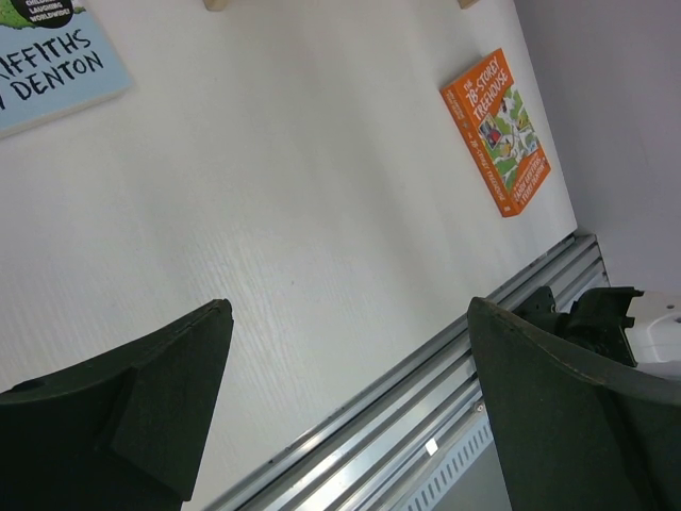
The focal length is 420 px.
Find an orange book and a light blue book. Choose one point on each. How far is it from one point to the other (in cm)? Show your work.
Orange book: pixel (483, 98), depth ≈ 54.5 cm
Light blue book: pixel (62, 68), depth ≈ 26.0 cm
Gap across the image ≈ 37.2 cm
Depth gap = 54.5 - 26.0 = 28.5 cm
Distance = √(gap across the image² + depth gap²) = √(37.2² + 28.5²) = 46.9 cm
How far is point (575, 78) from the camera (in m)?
0.676
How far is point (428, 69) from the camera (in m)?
0.519
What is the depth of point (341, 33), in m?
0.438
